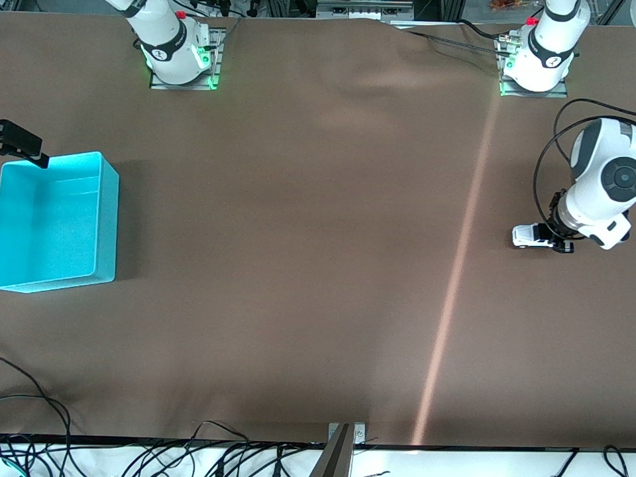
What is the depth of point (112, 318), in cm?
104.0
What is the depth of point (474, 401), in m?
0.982
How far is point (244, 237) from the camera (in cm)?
110.5
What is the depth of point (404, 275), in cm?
107.5
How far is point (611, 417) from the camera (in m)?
0.971
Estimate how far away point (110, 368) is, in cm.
100.4
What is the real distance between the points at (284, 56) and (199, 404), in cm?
97.5
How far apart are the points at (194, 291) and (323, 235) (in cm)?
34.6
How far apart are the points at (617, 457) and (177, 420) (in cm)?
97.7
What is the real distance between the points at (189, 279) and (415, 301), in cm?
56.0
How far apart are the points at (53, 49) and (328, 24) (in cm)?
82.5
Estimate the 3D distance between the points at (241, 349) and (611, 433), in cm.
85.6
